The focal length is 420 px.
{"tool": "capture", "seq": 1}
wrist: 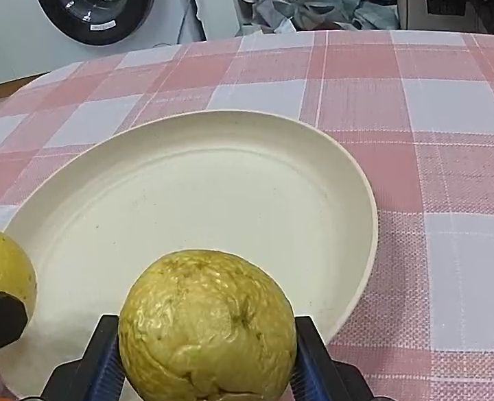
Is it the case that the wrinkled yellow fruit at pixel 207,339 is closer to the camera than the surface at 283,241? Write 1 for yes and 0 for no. 1
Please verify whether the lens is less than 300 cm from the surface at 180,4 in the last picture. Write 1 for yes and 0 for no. 1
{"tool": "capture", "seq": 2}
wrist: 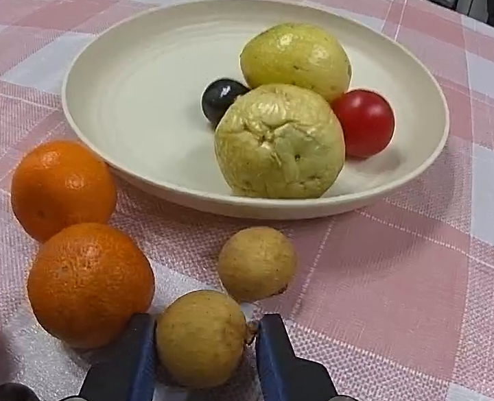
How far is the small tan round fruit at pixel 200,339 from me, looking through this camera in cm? 10.2 cm
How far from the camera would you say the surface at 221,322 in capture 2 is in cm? 10.6 cm
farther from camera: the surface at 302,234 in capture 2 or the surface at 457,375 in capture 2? the surface at 302,234 in capture 2
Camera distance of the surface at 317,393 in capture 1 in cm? 8.4 cm
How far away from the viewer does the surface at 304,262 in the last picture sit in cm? 15.4 cm
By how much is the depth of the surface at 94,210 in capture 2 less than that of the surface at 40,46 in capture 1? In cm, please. 139.6 cm
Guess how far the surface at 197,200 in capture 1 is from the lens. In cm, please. 22.5 cm
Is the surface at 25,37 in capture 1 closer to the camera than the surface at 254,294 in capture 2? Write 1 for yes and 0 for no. 0
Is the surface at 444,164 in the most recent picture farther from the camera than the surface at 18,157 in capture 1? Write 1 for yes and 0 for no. 0
